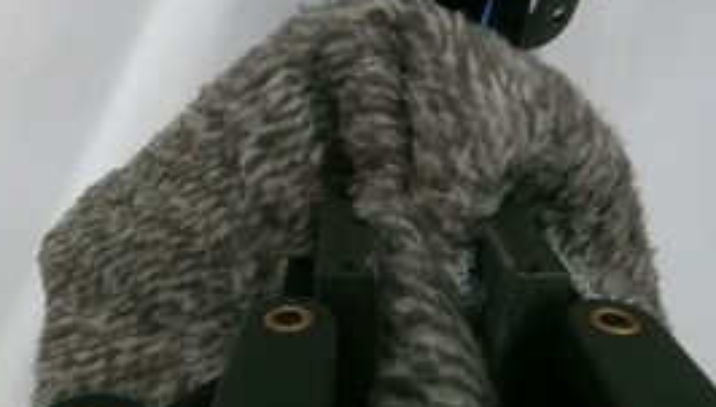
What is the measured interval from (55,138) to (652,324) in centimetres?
18.0

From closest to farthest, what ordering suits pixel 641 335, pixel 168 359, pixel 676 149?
pixel 641 335 < pixel 168 359 < pixel 676 149

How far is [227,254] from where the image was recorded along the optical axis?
95mm

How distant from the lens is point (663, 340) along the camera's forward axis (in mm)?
67

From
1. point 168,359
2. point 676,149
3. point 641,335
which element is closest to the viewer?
point 641,335

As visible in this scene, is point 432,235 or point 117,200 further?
point 117,200

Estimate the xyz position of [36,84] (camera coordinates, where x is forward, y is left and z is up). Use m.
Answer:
(0.192, 0.106, 0.039)

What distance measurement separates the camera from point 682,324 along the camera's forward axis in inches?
6.89

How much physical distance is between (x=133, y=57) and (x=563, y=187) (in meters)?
0.159

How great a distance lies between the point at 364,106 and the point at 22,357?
0.444 feet

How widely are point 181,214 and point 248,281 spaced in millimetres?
16

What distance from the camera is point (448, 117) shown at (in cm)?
8.2

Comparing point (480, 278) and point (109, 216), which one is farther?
point (109, 216)

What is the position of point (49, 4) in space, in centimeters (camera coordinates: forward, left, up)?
(20.3, 10.8, 7.0)

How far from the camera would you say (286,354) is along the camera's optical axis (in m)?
0.065

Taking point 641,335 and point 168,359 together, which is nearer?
point 641,335

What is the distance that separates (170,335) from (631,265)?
0.076 meters

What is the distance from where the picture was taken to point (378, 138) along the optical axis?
0.087 m

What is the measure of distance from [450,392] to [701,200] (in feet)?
0.508

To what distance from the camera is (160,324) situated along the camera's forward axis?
96mm

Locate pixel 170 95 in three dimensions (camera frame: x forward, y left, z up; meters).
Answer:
(0.193, 0.062, 0.036)

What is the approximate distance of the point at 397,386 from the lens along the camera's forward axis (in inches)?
2.97

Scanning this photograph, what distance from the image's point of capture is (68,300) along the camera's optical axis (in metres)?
0.102
